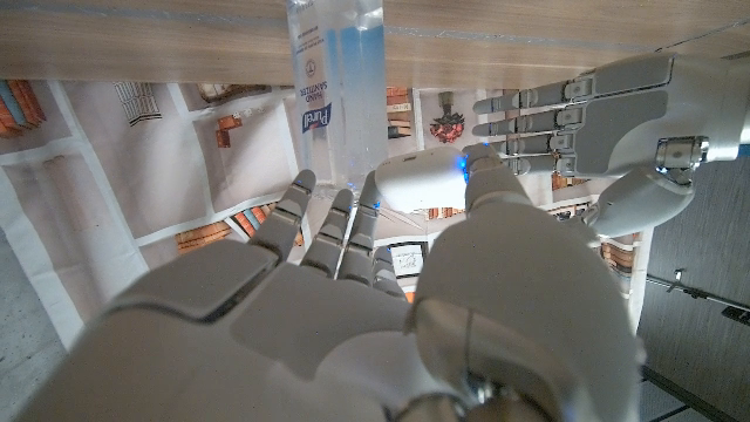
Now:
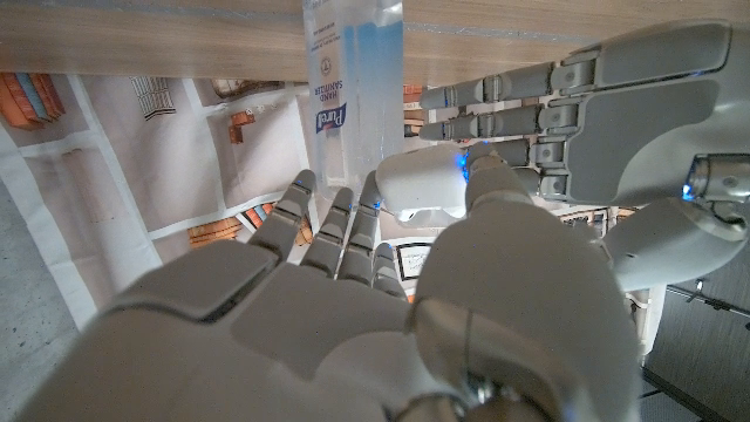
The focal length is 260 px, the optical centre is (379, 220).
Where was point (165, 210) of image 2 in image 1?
[152, 216]
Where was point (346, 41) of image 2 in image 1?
[329, 44]
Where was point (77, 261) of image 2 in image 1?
[60, 271]
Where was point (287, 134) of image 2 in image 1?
[275, 137]
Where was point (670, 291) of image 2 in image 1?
[651, 281]
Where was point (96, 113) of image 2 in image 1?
[79, 119]
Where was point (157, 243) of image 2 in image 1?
[144, 249]
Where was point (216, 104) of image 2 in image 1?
[202, 109]
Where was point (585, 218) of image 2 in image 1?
[567, 213]
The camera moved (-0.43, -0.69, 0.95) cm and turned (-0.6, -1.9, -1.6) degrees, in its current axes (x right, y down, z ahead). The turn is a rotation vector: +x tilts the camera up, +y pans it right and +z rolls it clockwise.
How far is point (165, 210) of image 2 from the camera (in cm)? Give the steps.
Same point in image 1: (152, 216)
Lens distortion: small
Without the rotation = (152, 216) rotated by (0.6, 1.9, 1.6) degrees = (167, 207)
Shift in y = 207 - 210 = -3 px, too small to triangulate
Depth by eye: about 56.0 cm
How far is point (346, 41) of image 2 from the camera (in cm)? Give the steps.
Same point in image 1: (329, 44)
Lens distortion: small, but non-square pixels can throw off triangulation
Depth by eye: about 22.6 cm
